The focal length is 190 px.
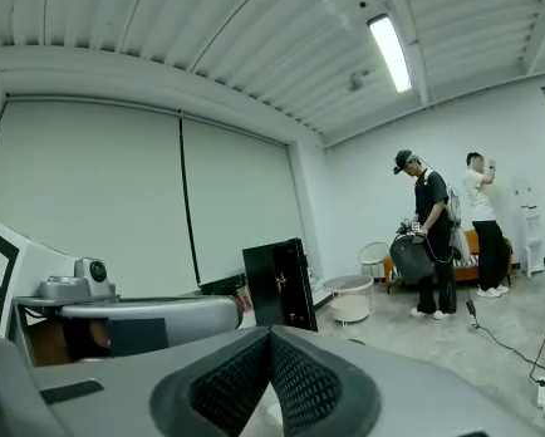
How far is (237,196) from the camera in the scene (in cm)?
215.8

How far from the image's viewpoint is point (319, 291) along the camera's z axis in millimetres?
2531

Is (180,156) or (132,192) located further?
(180,156)

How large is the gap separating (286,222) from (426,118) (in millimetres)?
2873

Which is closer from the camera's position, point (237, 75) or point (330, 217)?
point (237, 75)

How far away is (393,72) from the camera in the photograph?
4.950 ft

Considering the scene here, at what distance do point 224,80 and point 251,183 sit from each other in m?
1.271

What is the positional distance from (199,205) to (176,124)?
910 millimetres

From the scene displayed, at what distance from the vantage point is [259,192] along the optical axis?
7.910 feet

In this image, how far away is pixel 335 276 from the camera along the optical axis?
2.886m

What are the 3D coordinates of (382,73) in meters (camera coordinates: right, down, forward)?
(1.415, -1.911, 1.951)

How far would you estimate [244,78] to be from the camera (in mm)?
1923

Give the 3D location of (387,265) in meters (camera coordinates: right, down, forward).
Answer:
(1.655, 0.660, 2.429)

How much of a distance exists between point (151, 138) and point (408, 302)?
3392mm

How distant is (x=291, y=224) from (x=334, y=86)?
2.004m

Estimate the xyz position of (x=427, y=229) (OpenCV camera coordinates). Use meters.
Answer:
(1.384, 0.077, 1.417)

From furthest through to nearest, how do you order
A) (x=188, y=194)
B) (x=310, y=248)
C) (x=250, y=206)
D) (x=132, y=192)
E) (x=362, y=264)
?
(x=362, y=264) → (x=310, y=248) → (x=250, y=206) → (x=188, y=194) → (x=132, y=192)

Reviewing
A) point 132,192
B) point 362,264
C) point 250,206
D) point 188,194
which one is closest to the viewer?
point 132,192

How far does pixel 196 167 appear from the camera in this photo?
6.102ft

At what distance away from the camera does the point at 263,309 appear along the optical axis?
1.586 metres

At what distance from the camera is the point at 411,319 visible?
1540mm

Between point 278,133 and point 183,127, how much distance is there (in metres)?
1.372
